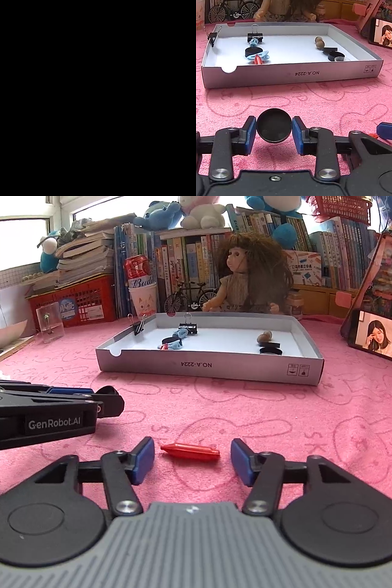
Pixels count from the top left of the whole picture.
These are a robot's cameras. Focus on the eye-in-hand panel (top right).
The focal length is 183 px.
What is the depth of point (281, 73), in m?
0.254
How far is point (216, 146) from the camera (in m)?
0.080
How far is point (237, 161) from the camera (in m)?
0.154
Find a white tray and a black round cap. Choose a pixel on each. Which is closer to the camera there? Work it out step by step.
White tray: pixel (291, 74), depth ≈ 25.9 cm
Black round cap: pixel (274, 129), depth ≈ 16.2 cm
Depths: 16.2 < 25.9
Closer to the camera: black round cap
